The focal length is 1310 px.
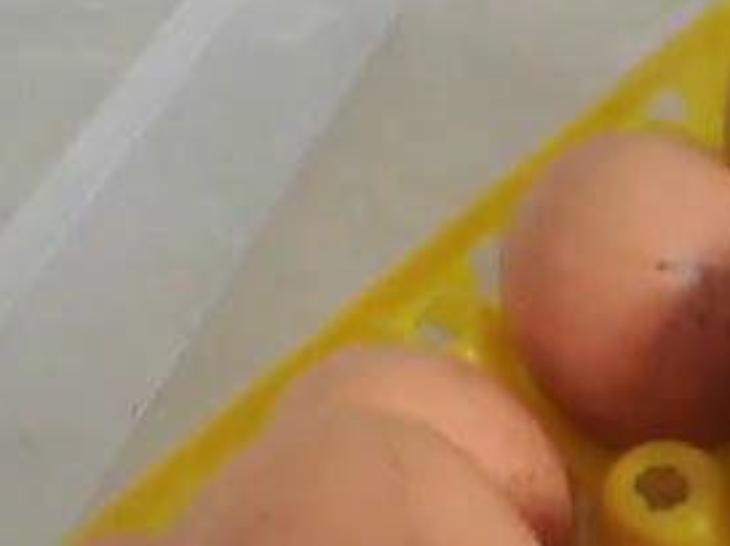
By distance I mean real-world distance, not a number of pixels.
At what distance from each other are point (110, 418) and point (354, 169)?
8.6 centimetres

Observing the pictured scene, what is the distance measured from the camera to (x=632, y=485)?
0.590ft

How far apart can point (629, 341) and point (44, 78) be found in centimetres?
23.6

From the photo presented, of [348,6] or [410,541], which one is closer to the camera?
[410,541]

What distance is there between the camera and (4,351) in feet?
0.735

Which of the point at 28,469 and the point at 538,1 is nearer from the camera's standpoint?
the point at 28,469

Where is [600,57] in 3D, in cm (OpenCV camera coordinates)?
(5.5, -5.0, 31.4)

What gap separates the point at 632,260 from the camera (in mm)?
180

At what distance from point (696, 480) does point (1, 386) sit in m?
0.118

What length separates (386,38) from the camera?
34.1cm

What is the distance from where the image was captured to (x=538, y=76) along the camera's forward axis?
0.316 metres

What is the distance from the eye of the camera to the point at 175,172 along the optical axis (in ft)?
0.860

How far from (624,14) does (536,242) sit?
0.491 feet

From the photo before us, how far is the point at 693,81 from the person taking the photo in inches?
10.10

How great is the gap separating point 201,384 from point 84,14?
15.4 cm

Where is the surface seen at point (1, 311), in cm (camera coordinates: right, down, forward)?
(-6.1, 0.7, 22.1)

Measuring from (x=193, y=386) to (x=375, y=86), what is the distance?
0.095 m

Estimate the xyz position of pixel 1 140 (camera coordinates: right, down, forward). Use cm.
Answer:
(-9.8, -3.5, 35.9)

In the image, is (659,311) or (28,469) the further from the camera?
(28,469)

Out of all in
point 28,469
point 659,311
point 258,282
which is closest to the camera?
point 659,311

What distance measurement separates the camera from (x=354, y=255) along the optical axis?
29.2cm

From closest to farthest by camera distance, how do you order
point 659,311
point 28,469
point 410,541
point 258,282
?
point 410,541 → point 659,311 → point 28,469 → point 258,282

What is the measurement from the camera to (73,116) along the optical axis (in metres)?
0.355
